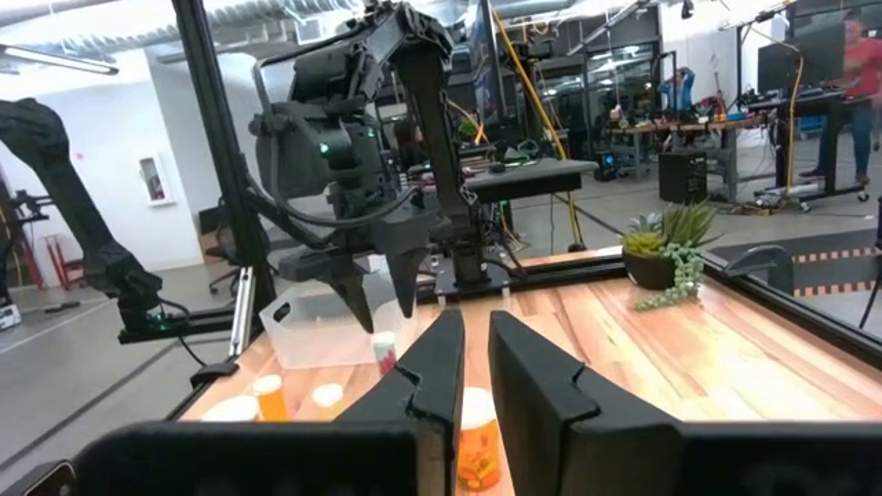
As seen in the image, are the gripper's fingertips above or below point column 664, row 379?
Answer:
Above.
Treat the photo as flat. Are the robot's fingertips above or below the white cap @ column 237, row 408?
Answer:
Above.
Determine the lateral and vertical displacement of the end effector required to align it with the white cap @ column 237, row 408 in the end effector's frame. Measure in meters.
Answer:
Left by 0.190 m, then down by 0.215 m.
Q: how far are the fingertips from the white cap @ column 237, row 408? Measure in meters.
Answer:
~0.365 m.
